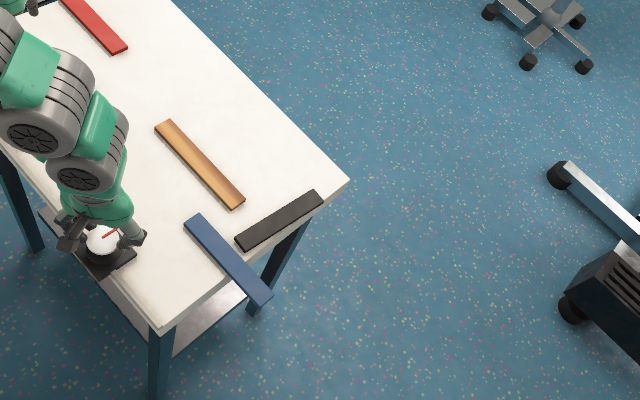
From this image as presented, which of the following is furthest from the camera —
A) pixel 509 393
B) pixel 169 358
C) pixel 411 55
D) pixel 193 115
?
pixel 411 55

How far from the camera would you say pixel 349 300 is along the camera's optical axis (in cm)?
182.8

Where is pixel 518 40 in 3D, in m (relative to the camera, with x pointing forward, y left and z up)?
(2.742, -0.978, 0.786)

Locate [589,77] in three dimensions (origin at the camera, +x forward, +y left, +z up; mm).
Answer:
(2750, -1332, 606)

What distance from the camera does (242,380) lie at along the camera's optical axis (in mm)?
1616

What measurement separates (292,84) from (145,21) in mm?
1131

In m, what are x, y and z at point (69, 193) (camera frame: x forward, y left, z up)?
(0.646, 0.291, 0.008)

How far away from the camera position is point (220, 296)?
1502 millimetres

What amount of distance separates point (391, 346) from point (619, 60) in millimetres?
2095

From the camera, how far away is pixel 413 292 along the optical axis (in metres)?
1.906

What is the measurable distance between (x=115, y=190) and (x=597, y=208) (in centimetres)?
211.4

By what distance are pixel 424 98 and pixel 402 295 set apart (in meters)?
0.914

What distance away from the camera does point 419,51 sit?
2509 mm

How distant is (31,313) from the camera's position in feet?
5.094

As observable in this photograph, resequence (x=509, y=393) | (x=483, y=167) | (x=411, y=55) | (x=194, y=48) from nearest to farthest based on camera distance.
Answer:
(x=194, y=48)
(x=509, y=393)
(x=483, y=167)
(x=411, y=55)

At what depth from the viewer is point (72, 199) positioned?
689 millimetres

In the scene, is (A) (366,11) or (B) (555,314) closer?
(B) (555,314)

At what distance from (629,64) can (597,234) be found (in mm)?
1161

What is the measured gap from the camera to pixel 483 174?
2253 millimetres

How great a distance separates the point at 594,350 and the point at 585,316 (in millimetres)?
130

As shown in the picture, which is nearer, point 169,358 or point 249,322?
point 169,358

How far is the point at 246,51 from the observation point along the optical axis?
7.329 feet

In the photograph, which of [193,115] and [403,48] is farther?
[403,48]
